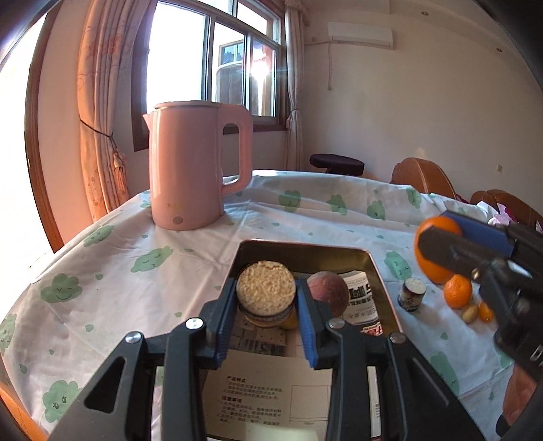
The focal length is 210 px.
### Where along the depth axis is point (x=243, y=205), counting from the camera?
It's 0.409 m away.

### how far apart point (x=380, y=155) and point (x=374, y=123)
The distance is about 0.395 m.

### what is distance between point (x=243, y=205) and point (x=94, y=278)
I'd say 0.300 m.

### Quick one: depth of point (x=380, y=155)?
2.078 m.

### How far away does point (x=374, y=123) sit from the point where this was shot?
Approximately 1.950 m.

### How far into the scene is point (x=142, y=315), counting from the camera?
Roughly 0.178 m.

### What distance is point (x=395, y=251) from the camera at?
Roughly 0.287 m from the viewpoint.

